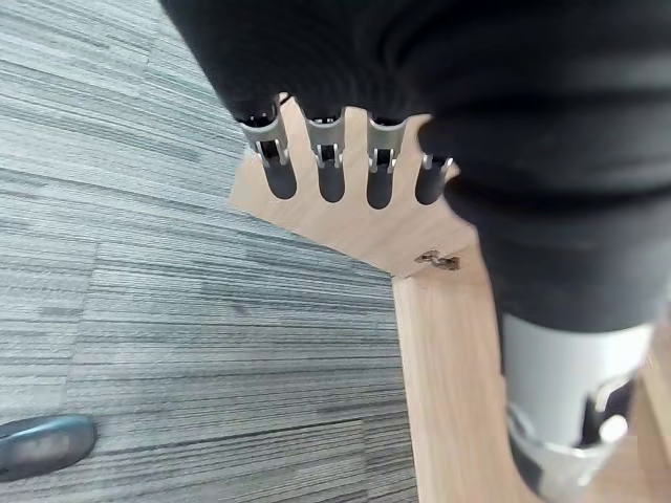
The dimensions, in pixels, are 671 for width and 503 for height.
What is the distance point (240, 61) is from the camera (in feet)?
0.23

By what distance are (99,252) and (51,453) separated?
0.791 feet

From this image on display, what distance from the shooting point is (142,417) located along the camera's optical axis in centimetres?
40.2

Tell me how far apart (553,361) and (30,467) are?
486 mm

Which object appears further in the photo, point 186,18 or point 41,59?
point 41,59

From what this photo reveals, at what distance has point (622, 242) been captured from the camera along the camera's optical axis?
0.164 feet

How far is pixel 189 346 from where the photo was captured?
45.8 centimetres

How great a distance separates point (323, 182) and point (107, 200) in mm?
443

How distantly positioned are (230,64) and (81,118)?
60.0cm

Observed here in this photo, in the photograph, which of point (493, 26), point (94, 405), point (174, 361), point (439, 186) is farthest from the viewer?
point (174, 361)

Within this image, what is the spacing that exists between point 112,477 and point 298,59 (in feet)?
1.58

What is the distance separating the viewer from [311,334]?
0.56 m

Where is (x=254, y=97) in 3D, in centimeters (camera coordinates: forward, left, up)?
(8.7, 2.4, 4.6)

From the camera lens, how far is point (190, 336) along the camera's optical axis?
46.3 centimetres

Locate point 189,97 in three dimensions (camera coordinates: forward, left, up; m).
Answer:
(0.616, 0.288, 0.325)

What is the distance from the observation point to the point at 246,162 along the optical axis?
0.45m

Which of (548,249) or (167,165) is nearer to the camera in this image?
(548,249)

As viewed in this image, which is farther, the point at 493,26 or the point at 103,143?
the point at 103,143

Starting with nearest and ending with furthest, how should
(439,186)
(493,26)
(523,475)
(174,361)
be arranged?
(493,26) → (523,475) → (439,186) → (174,361)

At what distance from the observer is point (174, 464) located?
402mm

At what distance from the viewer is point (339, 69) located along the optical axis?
7.0 centimetres

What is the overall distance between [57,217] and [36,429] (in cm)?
26.1

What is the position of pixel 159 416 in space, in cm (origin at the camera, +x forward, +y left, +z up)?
(41.1, 22.9, -18.0)
